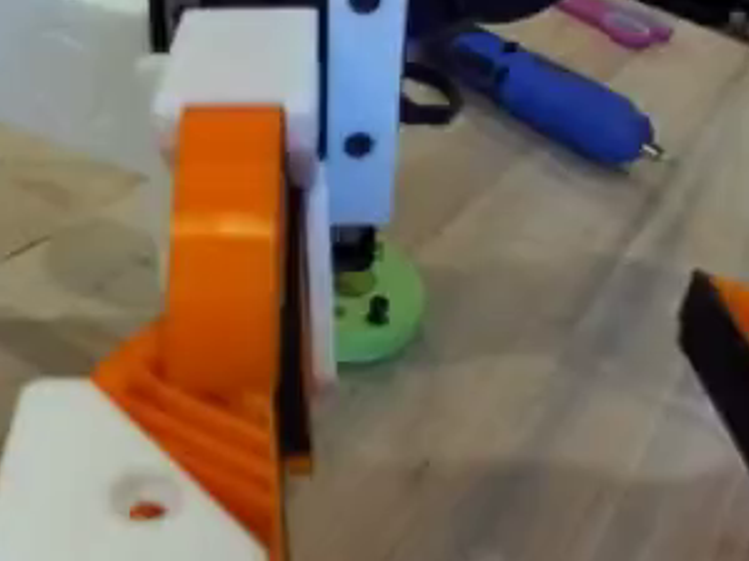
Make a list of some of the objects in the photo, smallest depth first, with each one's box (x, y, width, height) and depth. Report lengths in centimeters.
green round object: [335, 242, 89, 122], 41.6 cm
blue screwdriver: [432, 27, 232, 140], 59.9 cm

